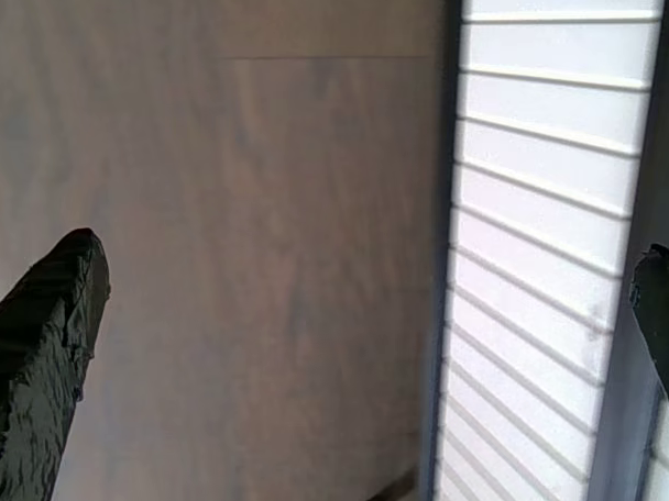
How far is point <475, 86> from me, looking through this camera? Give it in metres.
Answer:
0.321 m.
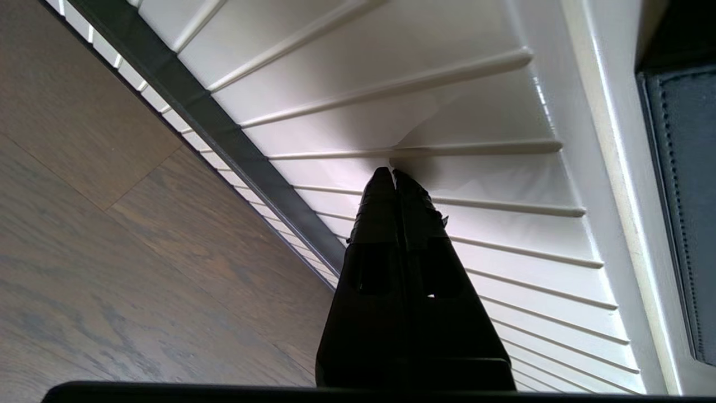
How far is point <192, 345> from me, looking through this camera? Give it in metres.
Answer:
0.439 m.
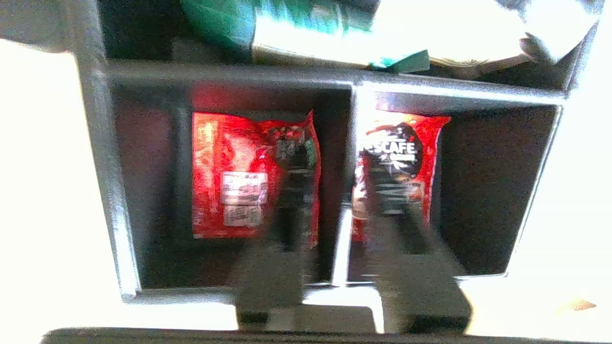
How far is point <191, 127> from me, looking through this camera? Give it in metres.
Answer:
0.177 m.
